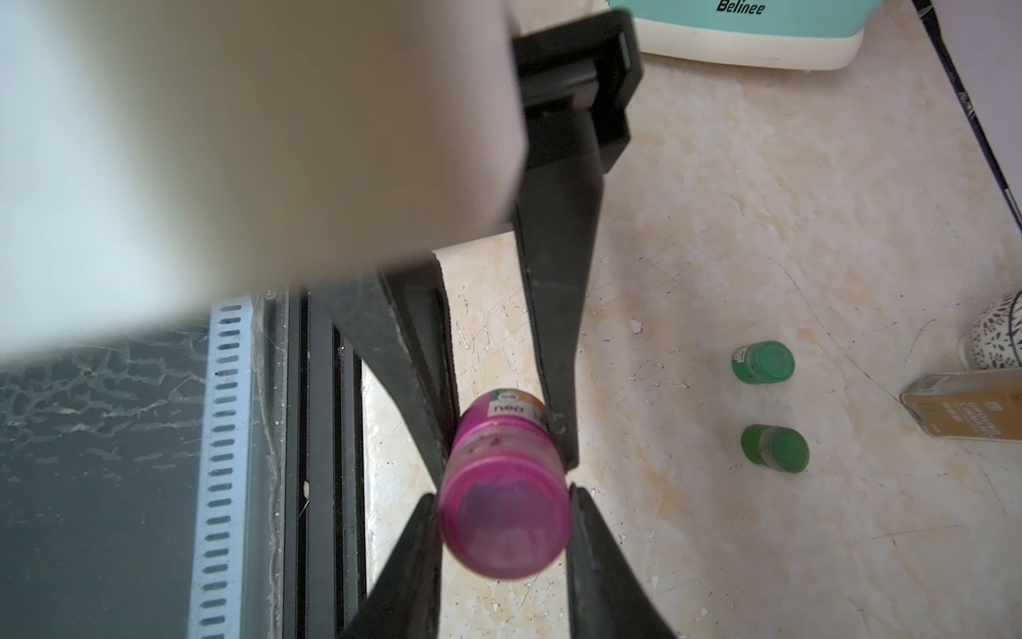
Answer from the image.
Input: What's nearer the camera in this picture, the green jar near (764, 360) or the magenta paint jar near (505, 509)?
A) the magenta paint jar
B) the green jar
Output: A) the magenta paint jar
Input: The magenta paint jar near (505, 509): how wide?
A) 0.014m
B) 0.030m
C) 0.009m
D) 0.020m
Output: B) 0.030m
